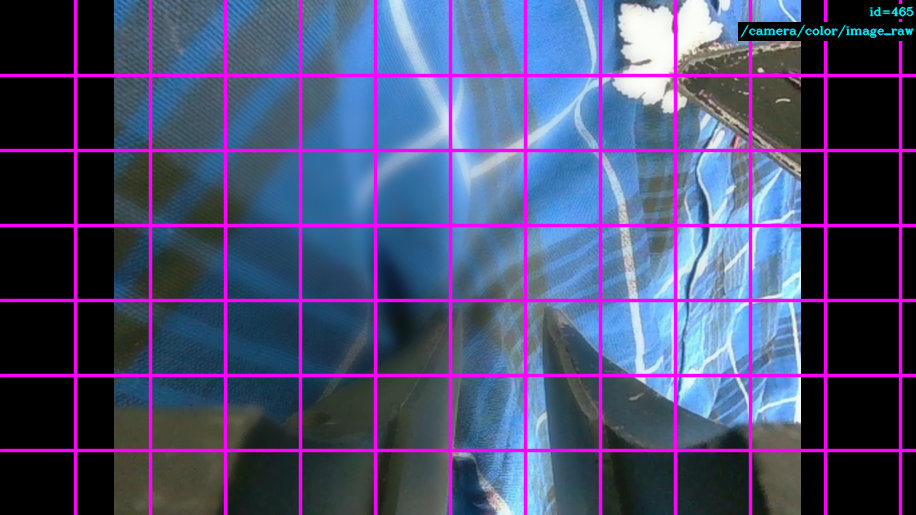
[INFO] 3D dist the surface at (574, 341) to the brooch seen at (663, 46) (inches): 5.0
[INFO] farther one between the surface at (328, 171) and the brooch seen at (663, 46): brooch seen at (663, 46)
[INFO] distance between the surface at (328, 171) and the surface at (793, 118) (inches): 6.1
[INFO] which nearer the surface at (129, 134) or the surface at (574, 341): surface at (129, 134)
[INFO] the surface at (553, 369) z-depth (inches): 4.2
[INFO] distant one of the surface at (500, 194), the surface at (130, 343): surface at (500, 194)
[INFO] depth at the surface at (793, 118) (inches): 6.3
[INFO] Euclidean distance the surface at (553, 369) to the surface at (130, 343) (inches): 2.9
